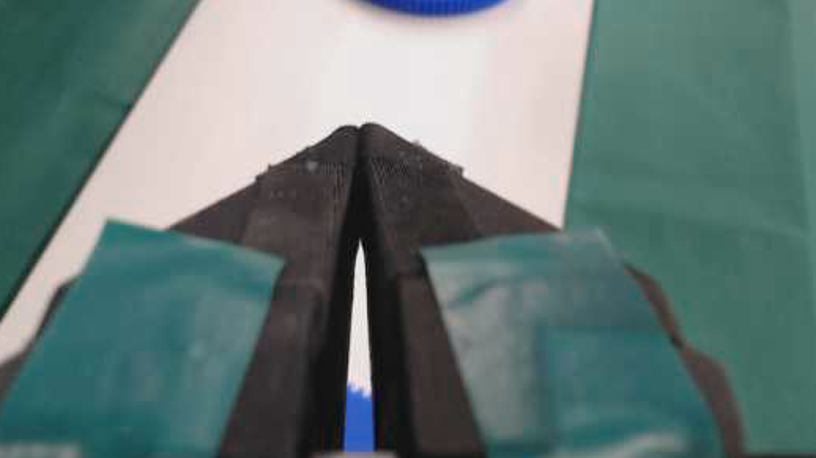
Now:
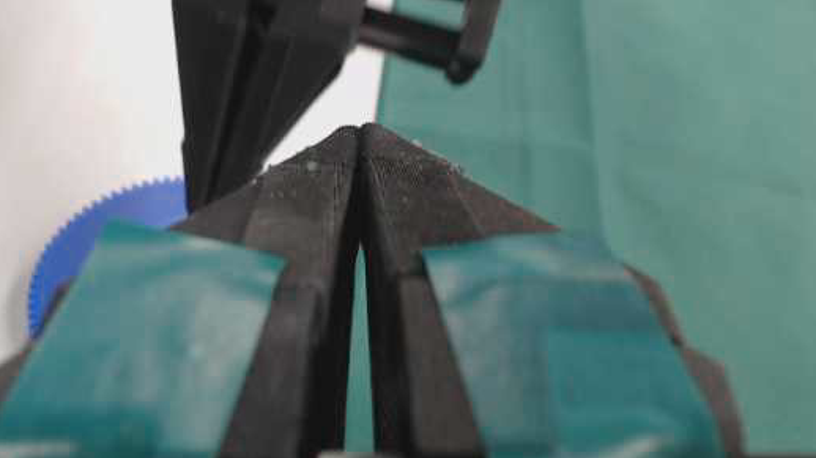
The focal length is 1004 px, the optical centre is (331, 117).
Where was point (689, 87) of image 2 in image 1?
out of view
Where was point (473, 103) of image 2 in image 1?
[667, 177]
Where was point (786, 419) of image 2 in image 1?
out of view
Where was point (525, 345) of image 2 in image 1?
on the gripper
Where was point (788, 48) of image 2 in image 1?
out of view
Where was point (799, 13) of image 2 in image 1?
out of view
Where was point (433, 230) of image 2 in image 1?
on the gripper
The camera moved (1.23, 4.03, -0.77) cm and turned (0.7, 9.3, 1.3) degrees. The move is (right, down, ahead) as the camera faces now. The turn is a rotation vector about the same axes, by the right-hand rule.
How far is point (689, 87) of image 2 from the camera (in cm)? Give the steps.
In image 1: out of view, so can't triangulate
Depth ≈ 55.6 cm
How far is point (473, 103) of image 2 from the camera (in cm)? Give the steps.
In image 1: (667, 177)
Lens distortion: small
With the camera's turn undone = (667, 177) rotated by (-0.7, -9.3, -1.3) degrees = (495, 181)
Disparity in y = 181 − 103 = 78 px
Pixels from centre = 181 − 117 = 64 px
Depth = (focal length × move down − pixels from centre × move ahead) ÷ disparity = (1004 × 4.03 − 64 × (-0.77)) ÷ 78 = (4046.12 − (-49.28)) ÷ 78 = 4095.4 ÷ 78 = 52.5 cm
